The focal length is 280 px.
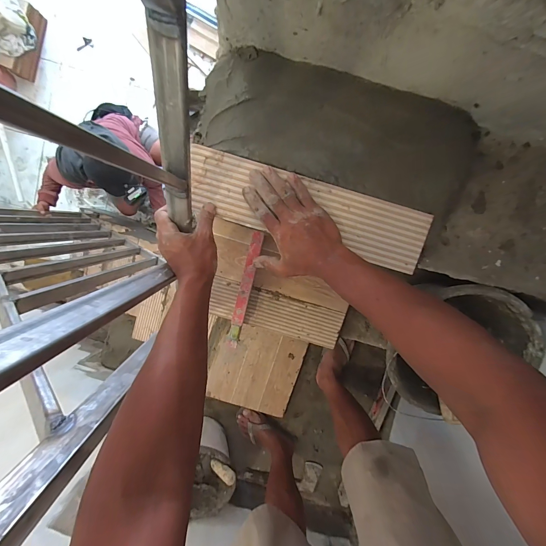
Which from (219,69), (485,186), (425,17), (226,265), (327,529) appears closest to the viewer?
(425,17)

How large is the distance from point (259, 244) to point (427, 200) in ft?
1.109

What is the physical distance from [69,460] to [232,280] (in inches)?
19.34

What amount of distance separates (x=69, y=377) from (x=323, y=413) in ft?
4.154

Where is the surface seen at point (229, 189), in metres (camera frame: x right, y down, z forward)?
(-0.070, -0.133, 0.441)

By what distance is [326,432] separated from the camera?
1097 mm

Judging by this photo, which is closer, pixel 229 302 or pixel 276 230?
pixel 276 230

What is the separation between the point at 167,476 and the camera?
0.243m

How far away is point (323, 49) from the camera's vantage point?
370 mm

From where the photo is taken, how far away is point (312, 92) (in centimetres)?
42.4

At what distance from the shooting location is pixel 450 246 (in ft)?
1.639

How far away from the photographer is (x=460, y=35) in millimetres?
282

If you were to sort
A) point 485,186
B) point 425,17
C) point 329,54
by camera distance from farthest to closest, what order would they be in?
point 485,186 > point 329,54 > point 425,17

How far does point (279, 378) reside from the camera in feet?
3.392

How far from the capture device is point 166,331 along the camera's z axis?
12.85 inches

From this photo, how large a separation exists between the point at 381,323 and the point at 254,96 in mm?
380

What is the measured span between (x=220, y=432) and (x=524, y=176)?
112.4 cm

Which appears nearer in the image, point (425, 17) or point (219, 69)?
point (425, 17)

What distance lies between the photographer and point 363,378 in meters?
1.098

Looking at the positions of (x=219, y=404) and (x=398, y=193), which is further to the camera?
(x=219, y=404)

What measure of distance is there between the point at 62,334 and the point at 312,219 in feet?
1.082

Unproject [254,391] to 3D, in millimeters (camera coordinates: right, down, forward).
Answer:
(-69, 431, 1045)

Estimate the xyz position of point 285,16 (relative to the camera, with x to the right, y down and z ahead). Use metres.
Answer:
(0.015, -0.307, 0.325)
